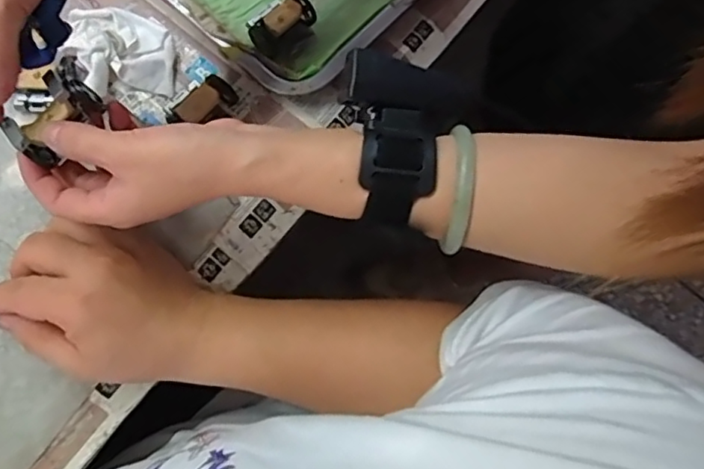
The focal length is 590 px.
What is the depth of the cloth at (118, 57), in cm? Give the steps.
Edges: (59, 52), (177, 52)
Actual size: about 8.7 cm
Apparent size = 177 - 59 = 118 px
Distance = focal length * actual size / apparent size = 590 * 8.7 / 118 = 43.5 cm
